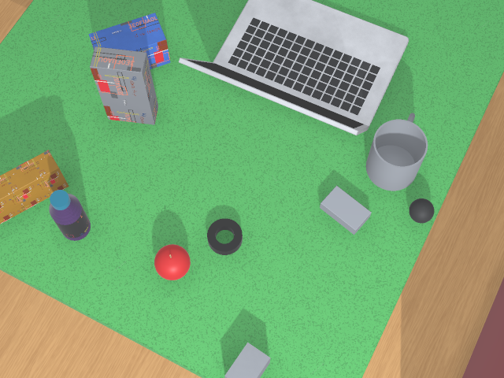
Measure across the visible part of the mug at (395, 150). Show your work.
True span ≈ 9.2 cm
Edges: (372, 143), (423, 159)
Apparent span = √((423 − 372)² + (159 − 143)²) = 53 px
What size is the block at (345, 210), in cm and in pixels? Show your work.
True span ≈ 7.7 cm
Edges: (328, 196), (363, 224)
Apparent span = √((363 − 328)² + (224 − 196)²) = 45 px
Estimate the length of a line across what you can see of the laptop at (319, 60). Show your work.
True span ≈ 31.6 cm
Edges: (234, 25), (387, 88)
Apparent span = √((387 − 234)² + (88 − 25)²) = 165 px
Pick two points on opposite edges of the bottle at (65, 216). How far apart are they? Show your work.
True span ≈ 4.8 cm
Edges: (55, 222), (81, 207)
Apparent span = √((81 − 55)² + (222 − 207)²) = 30 px
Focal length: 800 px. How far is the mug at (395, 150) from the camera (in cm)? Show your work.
Distance from the camera = focal length × true span / apparent span = 800 × 9.2 / 53 = 138.9 cm
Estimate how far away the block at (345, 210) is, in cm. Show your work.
Distance from the camera = focal length × true span / apparent span = 800 × 7.7 / 45 = 136.9 cm
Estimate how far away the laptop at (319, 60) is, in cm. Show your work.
Distance from the camera = focal length × true span / apparent span = 800 × 31.6 / 165 = 153.2 cm
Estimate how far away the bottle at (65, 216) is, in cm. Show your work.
Distance from the camera = focal length × true span / apparent span = 800 × 4.8 / 30 = 128.0 cm
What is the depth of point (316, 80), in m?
1.488
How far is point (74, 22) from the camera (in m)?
1.555
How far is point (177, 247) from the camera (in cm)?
132.4
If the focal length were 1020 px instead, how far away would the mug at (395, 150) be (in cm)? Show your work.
Distance from the camera = focal length × true span / apparent span = 1020 × 9.2 / 53 = 177.1 cm
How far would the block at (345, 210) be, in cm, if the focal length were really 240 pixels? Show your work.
Distance from the camera = focal length × true span / apparent span = 240 × 7.7 / 45 = 41.1 cm
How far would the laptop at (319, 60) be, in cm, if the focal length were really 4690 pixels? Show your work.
Distance from the camera = focal length × true span / apparent span = 4690 × 31.6 / 165 = 898.2 cm
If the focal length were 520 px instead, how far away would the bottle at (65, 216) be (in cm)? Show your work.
Distance from the camera = focal length × true span / apparent span = 520 × 4.8 / 30 = 83.2 cm
